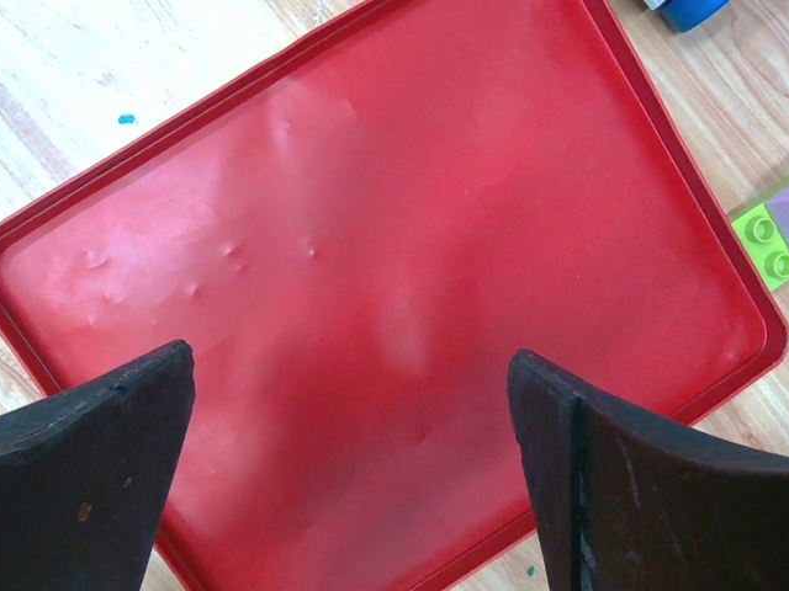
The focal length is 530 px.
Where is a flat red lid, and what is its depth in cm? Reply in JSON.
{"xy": [384, 283], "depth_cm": 20.1}
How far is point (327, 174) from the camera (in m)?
0.20
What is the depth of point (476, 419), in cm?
20.6
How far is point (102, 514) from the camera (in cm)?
9.9
